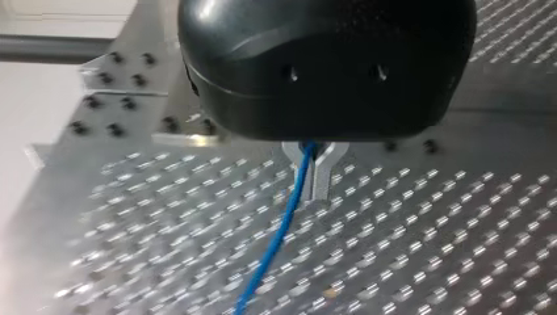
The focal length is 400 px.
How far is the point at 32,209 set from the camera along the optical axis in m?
0.266

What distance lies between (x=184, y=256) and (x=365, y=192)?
0.129 m

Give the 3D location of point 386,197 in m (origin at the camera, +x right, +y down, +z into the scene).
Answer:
(0.072, 0.019, 0.277)

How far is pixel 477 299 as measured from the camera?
0.232m

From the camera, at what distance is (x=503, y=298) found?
0.765 ft

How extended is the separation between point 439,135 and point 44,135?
1.084ft

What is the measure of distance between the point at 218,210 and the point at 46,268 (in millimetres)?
107

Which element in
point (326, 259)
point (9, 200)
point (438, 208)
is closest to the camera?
point (326, 259)

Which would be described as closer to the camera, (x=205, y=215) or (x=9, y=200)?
(x=205, y=215)

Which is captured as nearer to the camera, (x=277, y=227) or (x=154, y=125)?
(x=277, y=227)

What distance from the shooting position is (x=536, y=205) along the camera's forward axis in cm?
27.4

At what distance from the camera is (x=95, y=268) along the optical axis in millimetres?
240

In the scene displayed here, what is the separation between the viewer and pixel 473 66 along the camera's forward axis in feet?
1.214

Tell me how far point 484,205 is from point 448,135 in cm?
6.6

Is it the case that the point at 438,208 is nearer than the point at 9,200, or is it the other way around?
the point at 438,208

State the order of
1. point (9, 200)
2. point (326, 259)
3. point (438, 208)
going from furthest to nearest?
1. point (9, 200)
2. point (438, 208)
3. point (326, 259)

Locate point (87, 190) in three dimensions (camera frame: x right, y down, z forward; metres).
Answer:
(-0.135, 0.015, 0.276)

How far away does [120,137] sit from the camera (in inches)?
12.15

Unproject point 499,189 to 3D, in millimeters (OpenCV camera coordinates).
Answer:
(154, 14, 284)

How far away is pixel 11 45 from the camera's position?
17.02 inches

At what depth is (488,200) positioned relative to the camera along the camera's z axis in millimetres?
277

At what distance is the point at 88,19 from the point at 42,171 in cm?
25.8

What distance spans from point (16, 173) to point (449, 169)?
333mm
